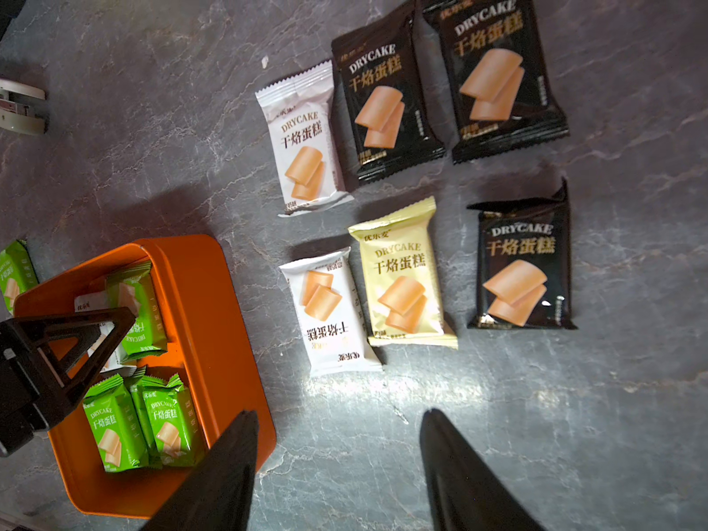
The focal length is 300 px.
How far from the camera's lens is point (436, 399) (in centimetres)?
20.6

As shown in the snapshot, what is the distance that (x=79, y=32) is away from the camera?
25.5cm

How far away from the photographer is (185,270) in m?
0.201

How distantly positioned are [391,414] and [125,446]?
0.243m

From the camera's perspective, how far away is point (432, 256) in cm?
18.2

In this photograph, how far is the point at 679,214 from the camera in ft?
0.518

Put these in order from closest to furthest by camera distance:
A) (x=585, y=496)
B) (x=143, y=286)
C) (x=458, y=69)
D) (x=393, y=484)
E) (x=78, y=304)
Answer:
1. (x=458, y=69)
2. (x=585, y=496)
3. (x=393, y=484)
4. (x=143, y=286)
5. (x=78, y=304)

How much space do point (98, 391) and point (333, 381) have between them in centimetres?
23.1

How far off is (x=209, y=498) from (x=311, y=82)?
20.4 centimetres

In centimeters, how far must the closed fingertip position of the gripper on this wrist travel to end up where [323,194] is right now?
13.2

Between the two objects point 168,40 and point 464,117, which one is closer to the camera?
point 464,117

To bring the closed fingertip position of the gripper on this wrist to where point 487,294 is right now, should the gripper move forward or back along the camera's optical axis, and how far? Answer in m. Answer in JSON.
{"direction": "forward", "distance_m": 0.076}

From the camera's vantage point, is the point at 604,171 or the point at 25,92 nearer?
the point at 604,171

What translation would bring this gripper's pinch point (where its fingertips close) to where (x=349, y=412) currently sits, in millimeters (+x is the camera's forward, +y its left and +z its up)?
(130, -1, -53)

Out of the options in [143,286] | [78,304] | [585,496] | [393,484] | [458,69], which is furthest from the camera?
[78,304]

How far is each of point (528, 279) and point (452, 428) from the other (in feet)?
0.359

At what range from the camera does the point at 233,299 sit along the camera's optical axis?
238 millimetres

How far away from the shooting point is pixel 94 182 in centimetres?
27.5

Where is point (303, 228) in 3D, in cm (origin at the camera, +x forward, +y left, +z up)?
(21.7, 3.8, 2.6)

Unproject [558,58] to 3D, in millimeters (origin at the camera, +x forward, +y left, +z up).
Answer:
(162, -107, 101)

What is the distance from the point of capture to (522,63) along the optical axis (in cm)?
15.3

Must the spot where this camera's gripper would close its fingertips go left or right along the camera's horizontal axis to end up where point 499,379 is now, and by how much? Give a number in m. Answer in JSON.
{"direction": "right", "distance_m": 0.095}

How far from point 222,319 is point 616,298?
9.77 inches

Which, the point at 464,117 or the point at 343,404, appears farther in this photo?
the point at 343,404

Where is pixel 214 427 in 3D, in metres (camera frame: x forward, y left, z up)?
(0.195, 0.094, -0.101)

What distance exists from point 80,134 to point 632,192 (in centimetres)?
43.3

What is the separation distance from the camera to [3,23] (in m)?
0.276
